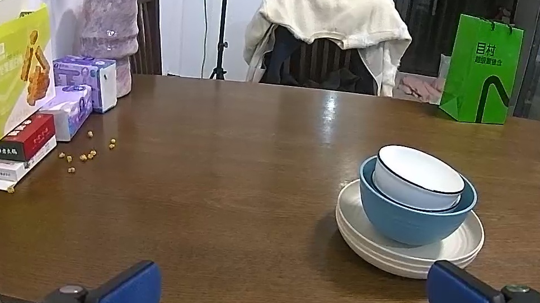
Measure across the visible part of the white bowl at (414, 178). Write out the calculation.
Real span ≈ 10.7 cm
Edges: (375, 164), (460, 196)
Span in the image = √((460 − 375)² + (196 − 164)²) = 91 px
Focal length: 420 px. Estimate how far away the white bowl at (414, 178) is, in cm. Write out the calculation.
Distance = focal length × real span ÷ span in the image = 420 × 10.7 ÷ 91 = 49.4 cm
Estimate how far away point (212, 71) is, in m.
2.158
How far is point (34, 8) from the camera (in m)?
0.657
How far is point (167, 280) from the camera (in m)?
0.428
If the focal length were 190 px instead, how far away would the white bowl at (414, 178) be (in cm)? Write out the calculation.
Distance = focal length × real span ÷ span in the image = 190 × 10.7 ÷ 91 = 22.3 cm
